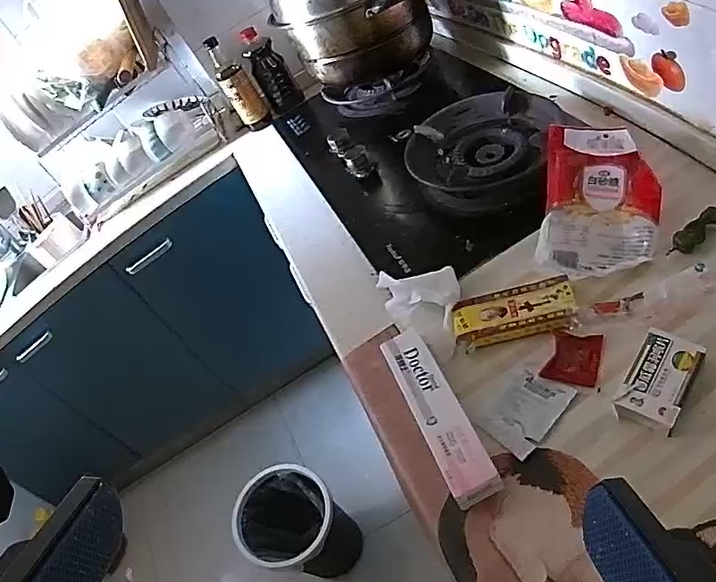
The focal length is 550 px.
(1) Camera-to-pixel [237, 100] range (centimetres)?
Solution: 117.6
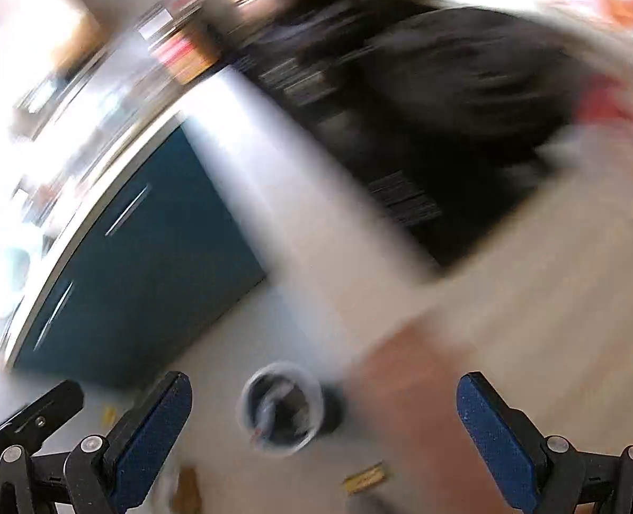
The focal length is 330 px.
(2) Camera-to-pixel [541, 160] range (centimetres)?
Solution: 26.7
